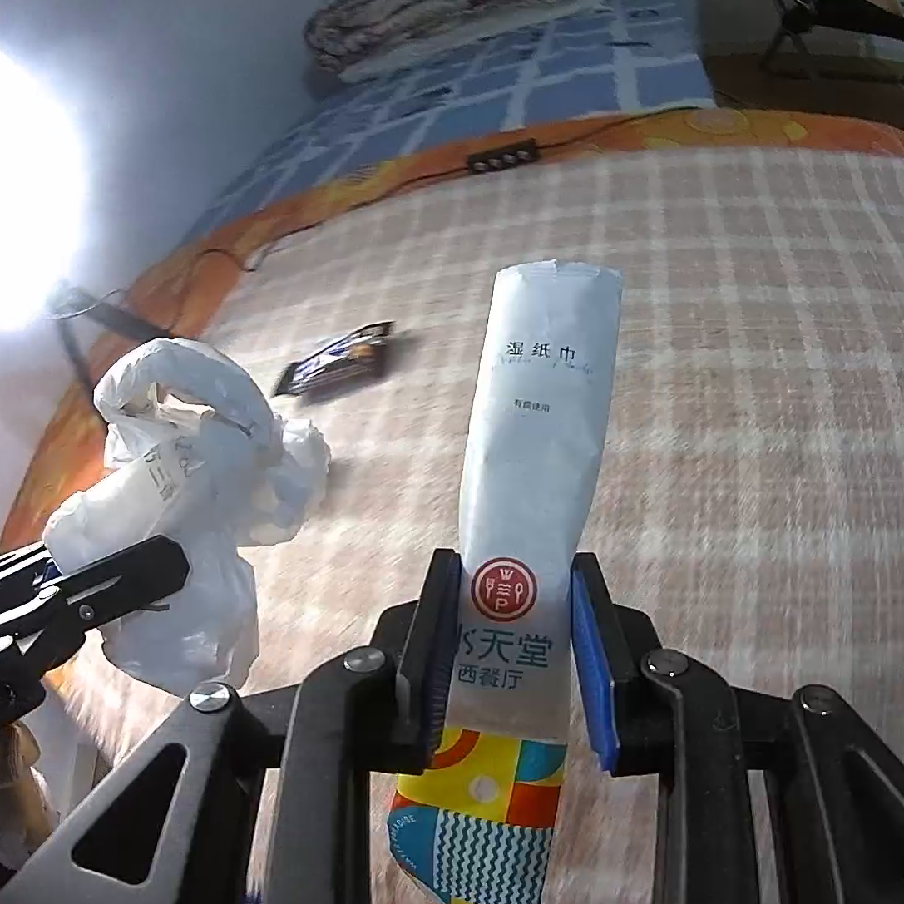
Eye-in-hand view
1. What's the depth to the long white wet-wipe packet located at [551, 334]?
0.141 meters.
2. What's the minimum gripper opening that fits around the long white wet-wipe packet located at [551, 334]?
0.032 meters.
